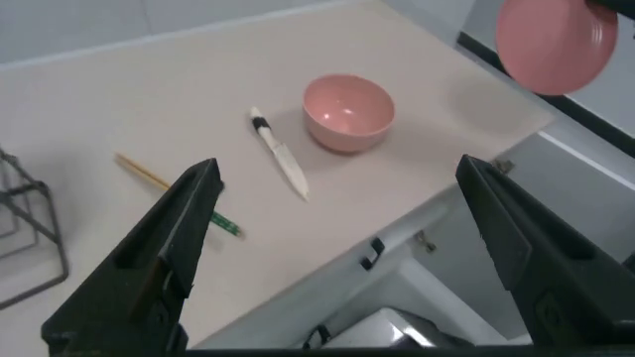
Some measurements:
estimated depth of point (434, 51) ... 83.6 centimeters
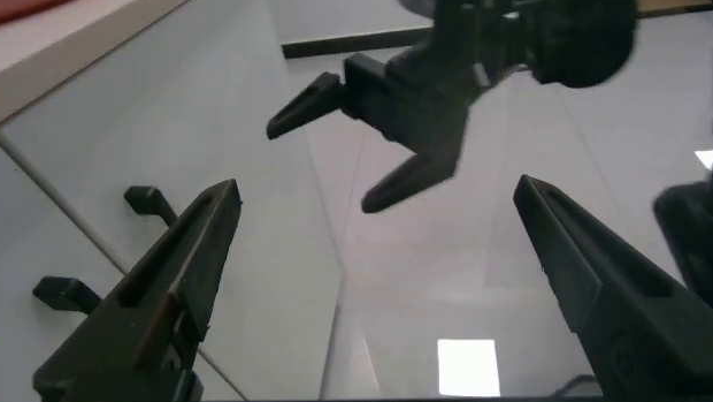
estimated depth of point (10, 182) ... 20.0 centimeters
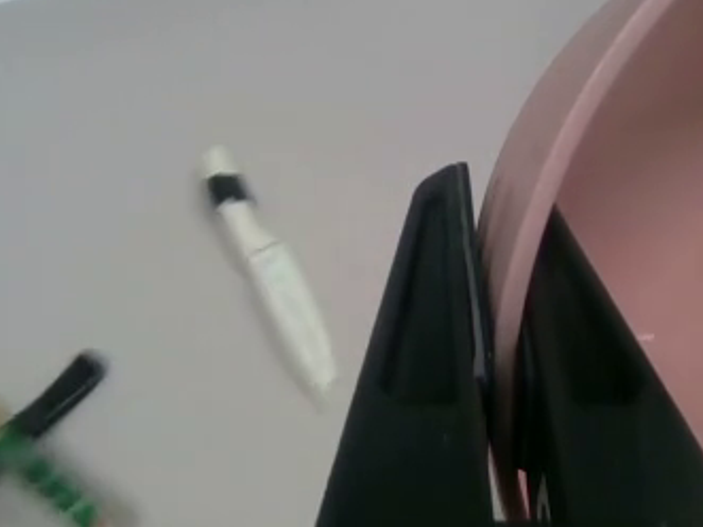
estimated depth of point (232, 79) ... 56.2 centimeters
